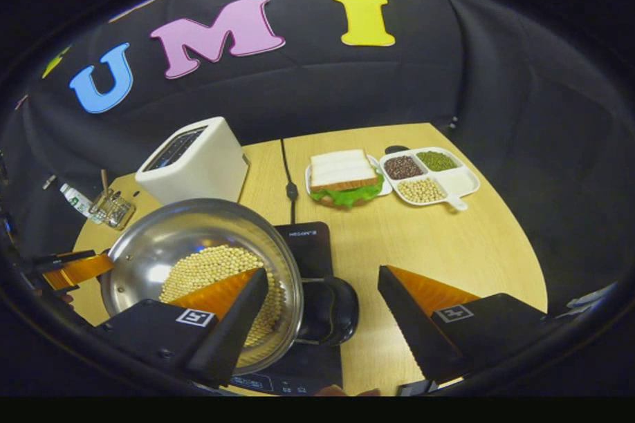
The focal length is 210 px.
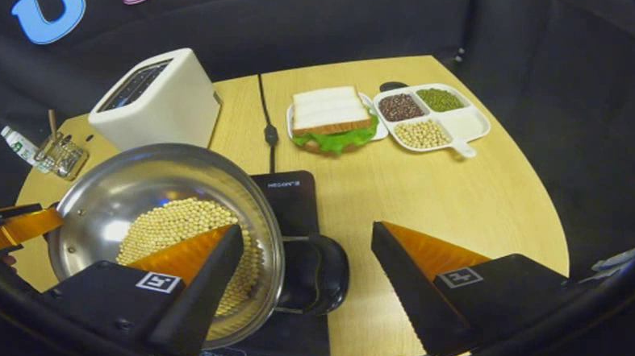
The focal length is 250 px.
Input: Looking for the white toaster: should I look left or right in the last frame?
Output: Left
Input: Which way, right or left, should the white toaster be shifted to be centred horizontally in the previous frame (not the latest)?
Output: Right
